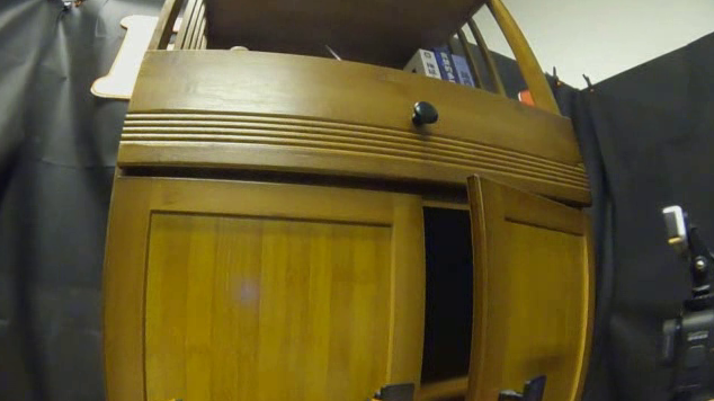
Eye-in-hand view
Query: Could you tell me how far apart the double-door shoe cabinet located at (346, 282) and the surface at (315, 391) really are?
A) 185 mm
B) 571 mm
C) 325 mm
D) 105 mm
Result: D) 105 mm
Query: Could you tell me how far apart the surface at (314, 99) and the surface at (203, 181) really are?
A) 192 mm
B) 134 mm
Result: B) 134 mm
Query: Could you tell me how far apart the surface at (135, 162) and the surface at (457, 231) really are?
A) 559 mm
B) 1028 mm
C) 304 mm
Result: C) 304 mm
